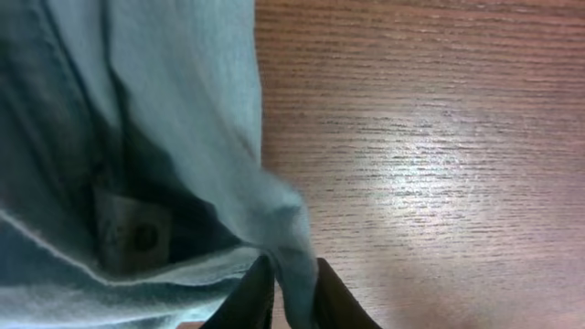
**So how far away from us is the spot at pixel (x=61, y=51) in this picture? No need to be exact.**
80 mm

**Can you tell me whether the spot at pixel (x=545, y=189) or the spot at pixel (x=215, y=238) is closer to the camera?**
The spot at pixel (x=215, y=238)

**please estimate depth for the spot at pixel (x=409, y=139)
No need to be exact.**
109 mm

**Would the spot at pixel (x=306, y=223) be more than 200 mm from the camera in this shot?**
Nope

